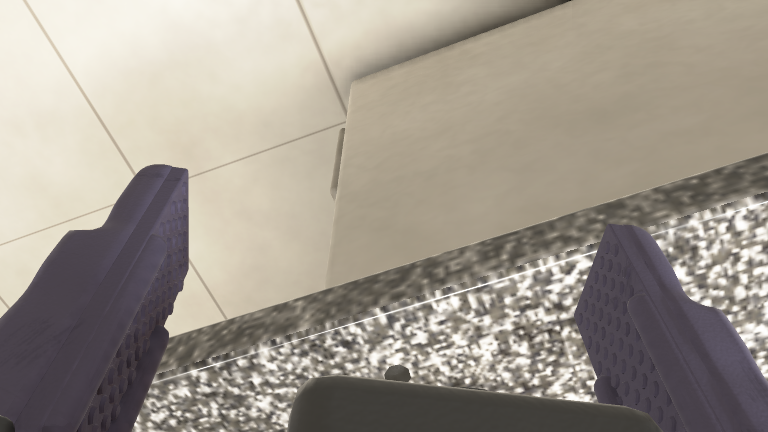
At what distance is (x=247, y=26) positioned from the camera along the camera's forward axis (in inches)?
47.35

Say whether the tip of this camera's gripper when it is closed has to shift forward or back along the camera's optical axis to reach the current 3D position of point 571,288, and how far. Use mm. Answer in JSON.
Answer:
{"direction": "forward", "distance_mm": 286}

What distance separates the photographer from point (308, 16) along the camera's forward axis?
119.4cm

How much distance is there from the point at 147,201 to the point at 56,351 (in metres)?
0.043

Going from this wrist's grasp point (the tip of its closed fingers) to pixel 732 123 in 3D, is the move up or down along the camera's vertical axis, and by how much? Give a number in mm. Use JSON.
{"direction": "up", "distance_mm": 99}

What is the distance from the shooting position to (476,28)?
1204 mm

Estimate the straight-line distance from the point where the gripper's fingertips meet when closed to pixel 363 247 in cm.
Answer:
57.2

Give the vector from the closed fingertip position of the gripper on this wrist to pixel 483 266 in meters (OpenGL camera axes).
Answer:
(0.065, -0.027, -0.293)

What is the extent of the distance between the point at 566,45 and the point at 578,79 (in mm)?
138

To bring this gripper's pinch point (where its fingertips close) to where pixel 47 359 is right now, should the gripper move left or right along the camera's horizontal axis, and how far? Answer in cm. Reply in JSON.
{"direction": "left", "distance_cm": 4.9}

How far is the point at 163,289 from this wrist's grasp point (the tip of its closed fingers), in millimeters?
52

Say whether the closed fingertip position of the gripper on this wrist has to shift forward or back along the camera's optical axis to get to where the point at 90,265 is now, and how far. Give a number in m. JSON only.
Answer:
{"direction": "back", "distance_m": 0.046}

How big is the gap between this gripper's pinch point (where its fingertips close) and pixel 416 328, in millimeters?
312

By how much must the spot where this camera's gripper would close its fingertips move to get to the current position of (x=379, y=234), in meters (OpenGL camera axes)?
(-0.007, -0.013, -0.582)

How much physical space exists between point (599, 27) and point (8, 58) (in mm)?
1041

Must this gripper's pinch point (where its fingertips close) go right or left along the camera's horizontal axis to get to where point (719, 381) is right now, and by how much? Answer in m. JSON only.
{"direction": "right", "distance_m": 0.053}

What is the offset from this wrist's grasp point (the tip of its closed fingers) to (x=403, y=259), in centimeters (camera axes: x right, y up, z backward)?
(1.8, -3.7, -52.3)

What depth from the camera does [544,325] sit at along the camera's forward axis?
46.0 cm

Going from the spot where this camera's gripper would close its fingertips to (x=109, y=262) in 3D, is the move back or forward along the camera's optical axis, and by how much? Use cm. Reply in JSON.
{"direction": "back", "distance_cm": 4.5}

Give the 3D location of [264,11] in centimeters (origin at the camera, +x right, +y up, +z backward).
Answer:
(-21.2, 36.3, -118.9)
